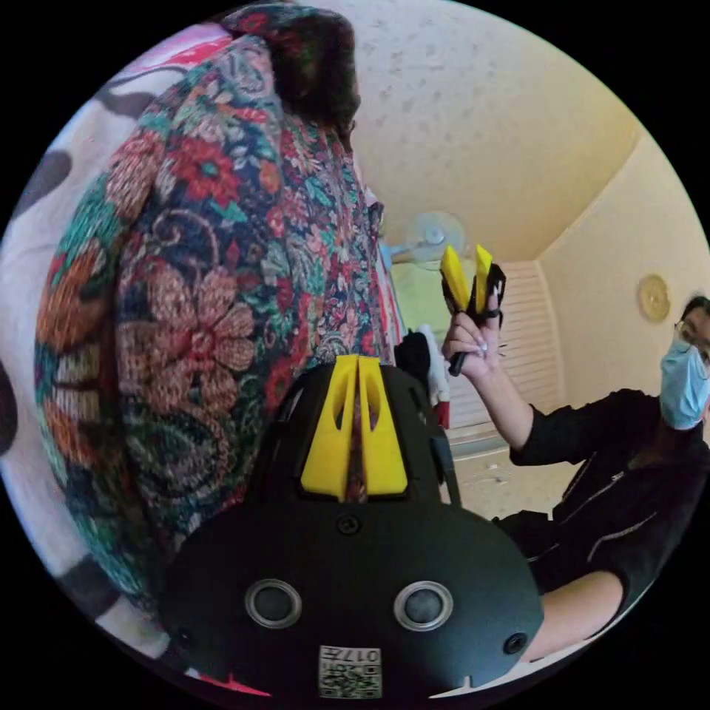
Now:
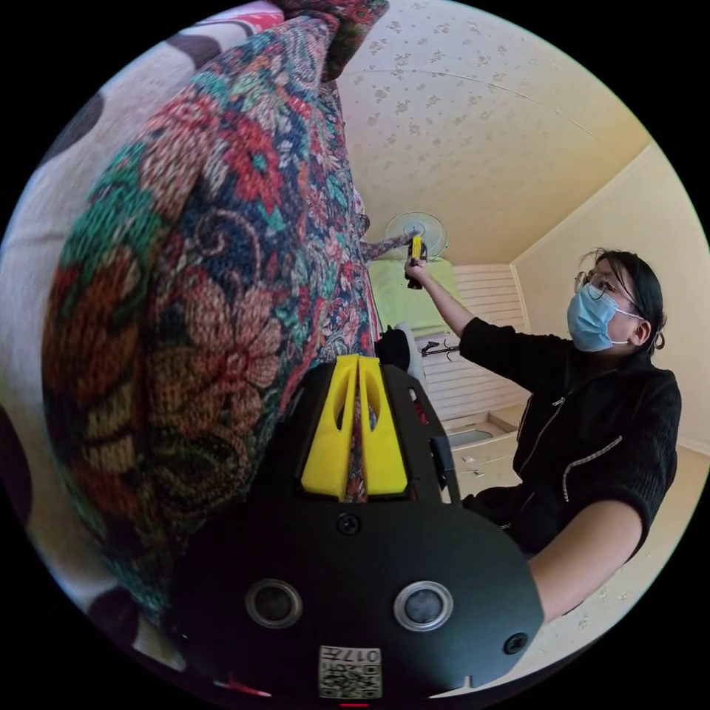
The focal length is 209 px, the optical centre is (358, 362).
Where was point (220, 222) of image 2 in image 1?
[174, 219]
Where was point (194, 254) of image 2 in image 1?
[152, 246]
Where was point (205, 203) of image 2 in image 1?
[159, 206]
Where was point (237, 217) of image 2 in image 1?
[189, 214]
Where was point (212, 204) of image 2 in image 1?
[165, 206]
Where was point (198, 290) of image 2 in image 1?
[158, 274]
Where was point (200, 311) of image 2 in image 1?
[161, 292]
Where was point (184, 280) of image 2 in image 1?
[144, 266]
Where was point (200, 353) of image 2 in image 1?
[164, 329]
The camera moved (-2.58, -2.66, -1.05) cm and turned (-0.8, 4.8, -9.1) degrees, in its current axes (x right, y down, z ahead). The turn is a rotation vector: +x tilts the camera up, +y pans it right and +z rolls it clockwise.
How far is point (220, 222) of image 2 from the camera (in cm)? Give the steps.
In image 1: (174, 219)
Lens distortion: too large to triangulate
Depth ≈ 7.0 cm
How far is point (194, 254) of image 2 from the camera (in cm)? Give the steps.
In image 1: (152, 246)
Lens distortion: too large to triangulate
Depth ≈ 6.2 cm
